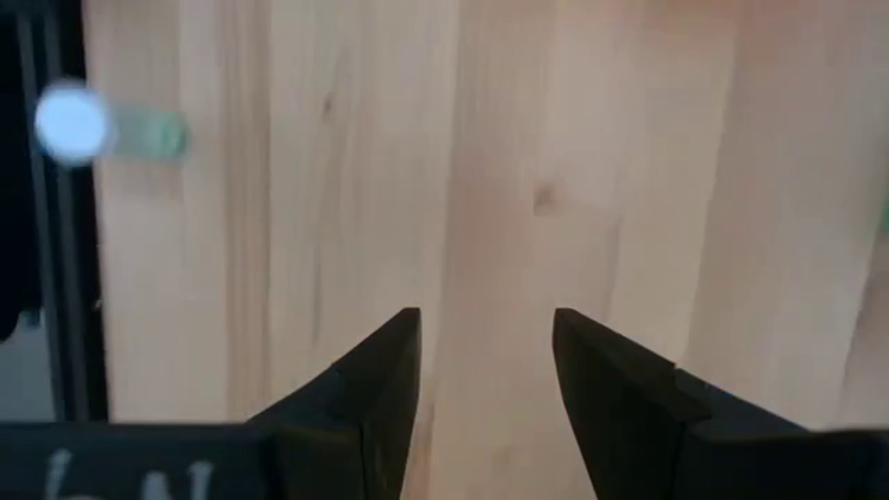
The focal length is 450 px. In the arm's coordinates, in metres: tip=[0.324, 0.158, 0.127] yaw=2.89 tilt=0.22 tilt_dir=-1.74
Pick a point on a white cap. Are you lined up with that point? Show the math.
White cap: at (72, 120)
Where the gripper would land: (467, 251)
Gap right in the image: about -0.150 m
Gap up in the image: about 0.058 m
Image right, in the arm's axes = (cos(yaw), sin(yaw)) = (cos(2.89), sin(2.89)) = (-0.969, 0.249)
Image up, in the arm's axes = (-sin(yaw), cos(yaw)) = (-0.249, -0.969)
Move = gap right * image right + gap up * image up = -0.150 * (-0.969, 0.249) + 0.058 * (-0.249, -0.969) = (0.131, -0.094) m
Goal = tip + move = (0.324, 0.158) + (0.131, -0.094) = (0.455, 0.064) m
Distance to move = sqrt(0.131^2 + (-0.094)^2) = 0.161 m
Lined up (within 0.02 m)? 0.161 >= 0.02, so no
